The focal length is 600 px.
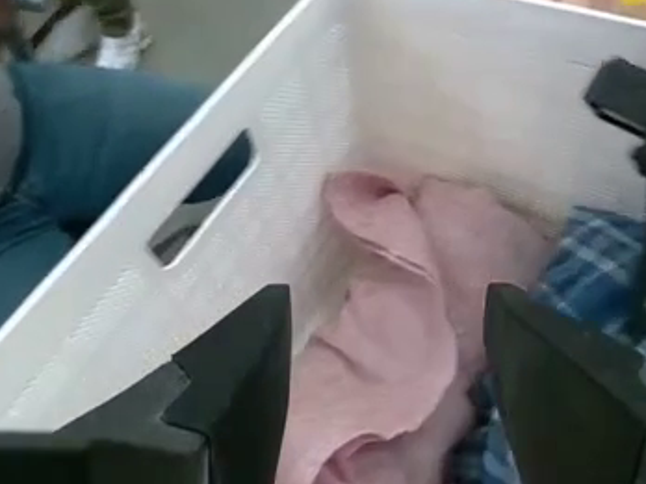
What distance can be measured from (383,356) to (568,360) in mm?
259

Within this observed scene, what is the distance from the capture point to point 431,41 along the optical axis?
0.320 metres

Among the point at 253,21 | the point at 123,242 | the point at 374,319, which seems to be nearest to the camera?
the point at 123,242

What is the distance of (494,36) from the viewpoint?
299 millimetres

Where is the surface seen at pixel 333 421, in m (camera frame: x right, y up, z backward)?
(0.005, -0.088, -0.300)

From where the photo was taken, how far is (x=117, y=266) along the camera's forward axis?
26.1cm

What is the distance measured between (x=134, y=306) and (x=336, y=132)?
6.41 inches

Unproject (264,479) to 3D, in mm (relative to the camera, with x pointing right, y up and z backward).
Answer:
(-8, -33, -85)

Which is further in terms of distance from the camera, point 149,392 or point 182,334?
point 182,334

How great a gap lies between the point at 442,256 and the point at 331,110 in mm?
109

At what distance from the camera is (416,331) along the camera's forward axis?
12.96 inches

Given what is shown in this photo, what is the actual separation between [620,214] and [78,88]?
2.833 feet

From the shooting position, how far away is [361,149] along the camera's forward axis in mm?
390

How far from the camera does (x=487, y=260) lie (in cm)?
35.3

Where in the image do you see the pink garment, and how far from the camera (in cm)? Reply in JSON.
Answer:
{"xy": [394, 338], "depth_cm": 33.2}

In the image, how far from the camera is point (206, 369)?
0.233 feet

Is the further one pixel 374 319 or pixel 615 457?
pixel 374 319

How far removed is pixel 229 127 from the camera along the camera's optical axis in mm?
292
